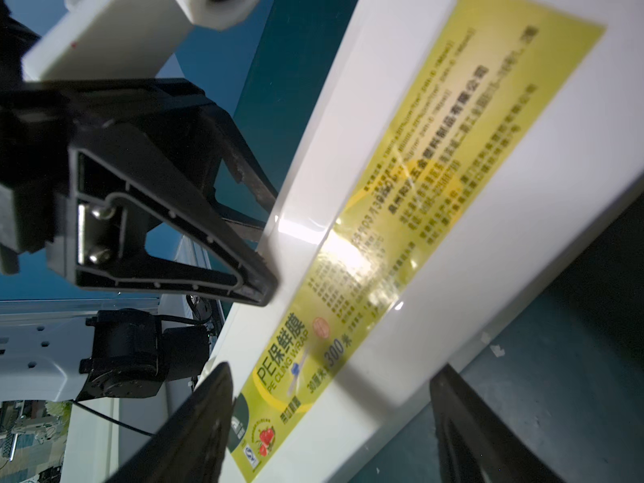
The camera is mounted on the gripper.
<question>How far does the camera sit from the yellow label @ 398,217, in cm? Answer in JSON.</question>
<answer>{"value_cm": 8.2}</answer>
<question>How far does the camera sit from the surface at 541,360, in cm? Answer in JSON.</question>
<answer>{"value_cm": 13.1}</answer>
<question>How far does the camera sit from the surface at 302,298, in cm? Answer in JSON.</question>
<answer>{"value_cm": 11.0}</answer>
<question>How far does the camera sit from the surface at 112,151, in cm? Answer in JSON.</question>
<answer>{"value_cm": 8.7}</answer>
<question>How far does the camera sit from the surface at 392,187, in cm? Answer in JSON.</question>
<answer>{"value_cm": 8.1}</answer>
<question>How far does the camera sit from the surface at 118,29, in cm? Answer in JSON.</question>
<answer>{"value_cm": 9.4}</answer>
